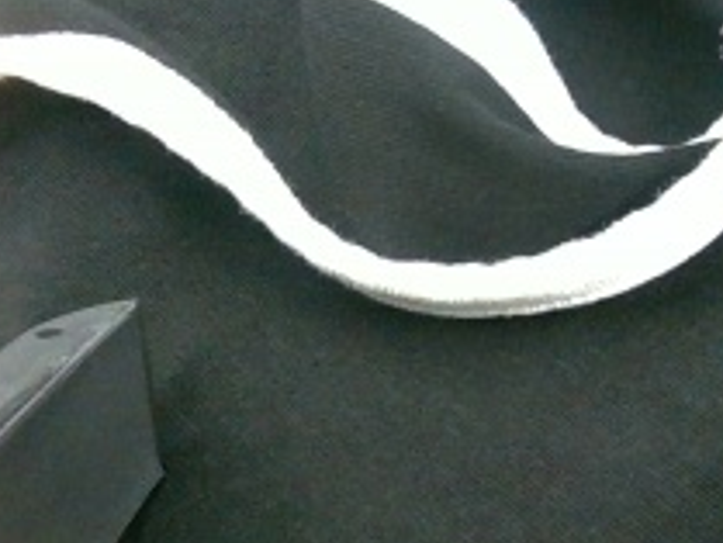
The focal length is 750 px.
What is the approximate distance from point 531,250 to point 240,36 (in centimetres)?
5.3

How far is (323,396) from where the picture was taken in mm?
93

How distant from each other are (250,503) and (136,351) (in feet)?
0.071

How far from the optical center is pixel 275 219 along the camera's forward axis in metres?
0.096

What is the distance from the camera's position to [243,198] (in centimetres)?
9.7

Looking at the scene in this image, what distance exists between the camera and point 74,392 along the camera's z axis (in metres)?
0.076

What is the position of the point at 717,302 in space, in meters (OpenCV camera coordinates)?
(0.046, 0.004, 0.091)

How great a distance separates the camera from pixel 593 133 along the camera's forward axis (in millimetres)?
107

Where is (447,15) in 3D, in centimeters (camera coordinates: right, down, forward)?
(1.4, -4.0, 11.6)

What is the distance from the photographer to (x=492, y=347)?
9.3 cm

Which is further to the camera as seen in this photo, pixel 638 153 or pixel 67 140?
pixel 67 140

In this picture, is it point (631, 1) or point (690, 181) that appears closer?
point (690, 181)

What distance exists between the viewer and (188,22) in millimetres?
111

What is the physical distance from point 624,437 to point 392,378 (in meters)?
0.029

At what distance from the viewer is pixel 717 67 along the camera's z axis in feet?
0.357

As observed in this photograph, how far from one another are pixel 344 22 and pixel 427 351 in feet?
0.173

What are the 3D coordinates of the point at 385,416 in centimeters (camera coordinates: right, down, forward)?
(0.3, 1.8, 9.1)

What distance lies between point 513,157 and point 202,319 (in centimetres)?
4.6

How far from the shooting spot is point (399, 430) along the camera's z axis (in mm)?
90

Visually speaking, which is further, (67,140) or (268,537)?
(67,140)
